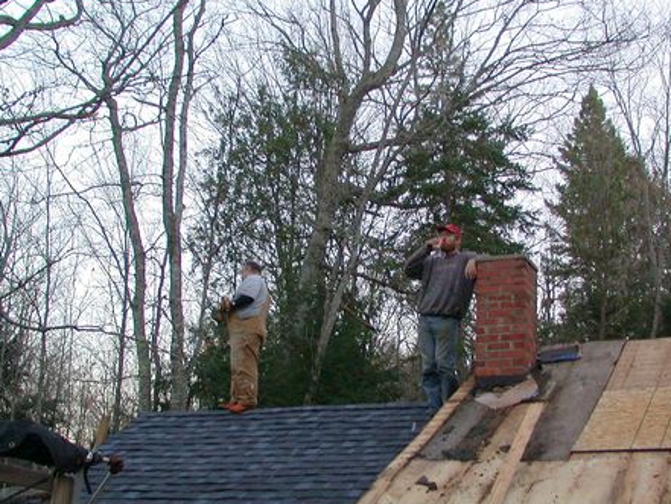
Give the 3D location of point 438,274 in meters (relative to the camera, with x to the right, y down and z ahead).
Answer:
(1.10, 0.24, 10.57)

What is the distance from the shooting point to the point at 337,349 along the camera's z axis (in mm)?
19186

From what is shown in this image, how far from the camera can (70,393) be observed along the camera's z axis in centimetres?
3461

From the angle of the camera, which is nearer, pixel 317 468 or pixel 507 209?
pixel 317 468

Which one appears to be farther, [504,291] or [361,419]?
[361,419]

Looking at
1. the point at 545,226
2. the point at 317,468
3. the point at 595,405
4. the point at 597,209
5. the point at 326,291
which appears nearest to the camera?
the point at 595,405

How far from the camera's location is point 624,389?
8.74 metres

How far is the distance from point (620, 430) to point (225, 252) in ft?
55.6

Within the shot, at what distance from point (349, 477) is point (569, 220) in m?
24.0

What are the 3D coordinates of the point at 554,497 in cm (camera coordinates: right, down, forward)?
(152, 169, 685)

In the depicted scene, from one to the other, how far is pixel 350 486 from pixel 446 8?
16.2 meters

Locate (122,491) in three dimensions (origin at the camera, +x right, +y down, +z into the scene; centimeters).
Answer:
(-241, 270, 1130)

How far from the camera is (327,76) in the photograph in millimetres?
24108

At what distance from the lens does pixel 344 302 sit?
2276cm

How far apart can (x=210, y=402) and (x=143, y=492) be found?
822 centimetres

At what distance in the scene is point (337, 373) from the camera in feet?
62.2

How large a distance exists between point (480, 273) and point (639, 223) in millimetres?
22700

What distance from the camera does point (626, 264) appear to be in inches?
1160

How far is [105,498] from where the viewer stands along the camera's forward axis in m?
11.2

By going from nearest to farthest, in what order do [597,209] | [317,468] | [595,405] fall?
[595,405]
[317,468]
[597,209]

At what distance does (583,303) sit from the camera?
1125 inches

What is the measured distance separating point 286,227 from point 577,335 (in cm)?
946

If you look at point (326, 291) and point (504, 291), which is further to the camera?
point (326, 291)
